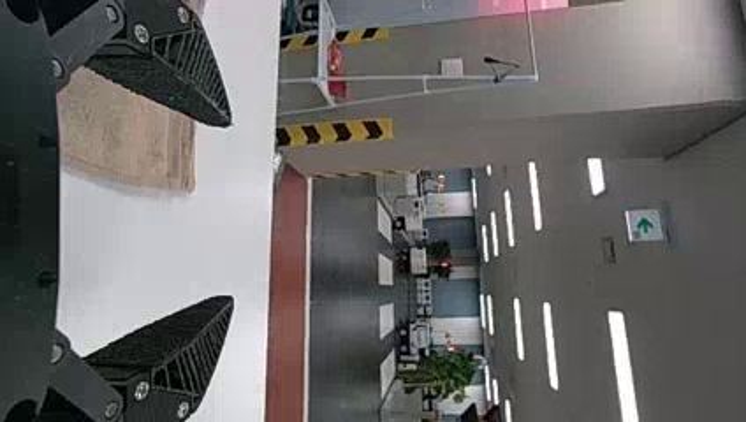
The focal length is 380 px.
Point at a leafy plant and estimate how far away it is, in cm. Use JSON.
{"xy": [444, 373], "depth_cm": 853.7}
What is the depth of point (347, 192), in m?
4.719
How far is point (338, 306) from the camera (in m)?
4.027
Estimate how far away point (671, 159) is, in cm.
267.5
